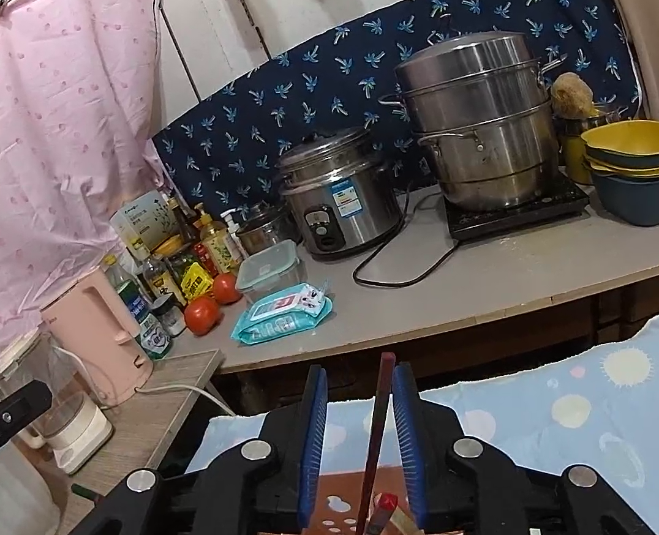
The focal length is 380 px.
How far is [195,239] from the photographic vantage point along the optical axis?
105.8 cm

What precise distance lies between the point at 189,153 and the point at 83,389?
2.646 ft

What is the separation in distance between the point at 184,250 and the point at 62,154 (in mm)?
461

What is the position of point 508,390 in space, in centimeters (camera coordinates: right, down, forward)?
(20.3, 14.0, 38.4)

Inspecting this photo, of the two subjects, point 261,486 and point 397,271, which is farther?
point 397,271

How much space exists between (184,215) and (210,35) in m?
0.598

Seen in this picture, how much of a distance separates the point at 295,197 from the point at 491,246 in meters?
0.426

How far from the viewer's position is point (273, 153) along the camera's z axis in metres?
1.085

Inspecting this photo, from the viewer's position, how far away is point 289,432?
8.6 cm

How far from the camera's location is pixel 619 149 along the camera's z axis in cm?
55.4

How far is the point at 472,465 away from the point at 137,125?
1264 mm

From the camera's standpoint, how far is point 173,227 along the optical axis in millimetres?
1157

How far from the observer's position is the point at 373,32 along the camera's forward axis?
84.0 centimetres

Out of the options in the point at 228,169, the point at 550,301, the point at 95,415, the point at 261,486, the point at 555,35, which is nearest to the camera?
the point at 261,486

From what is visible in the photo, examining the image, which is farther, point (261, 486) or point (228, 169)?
point (228, 169)

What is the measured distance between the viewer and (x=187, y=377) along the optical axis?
2.014 ft

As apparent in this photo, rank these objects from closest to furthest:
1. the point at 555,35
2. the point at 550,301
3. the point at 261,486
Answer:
the point at 261,486 < the point at 550,301 < the point at 555,35

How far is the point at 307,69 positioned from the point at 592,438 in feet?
3.306

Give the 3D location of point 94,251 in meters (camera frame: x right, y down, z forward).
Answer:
(-0.635, -0.048, 0.881)

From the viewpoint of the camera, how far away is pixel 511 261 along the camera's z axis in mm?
576

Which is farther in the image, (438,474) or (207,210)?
(207,210)

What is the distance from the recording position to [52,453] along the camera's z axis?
0.532 metres

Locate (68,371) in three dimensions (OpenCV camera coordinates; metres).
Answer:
(-0.493, 0.185, 0.570)
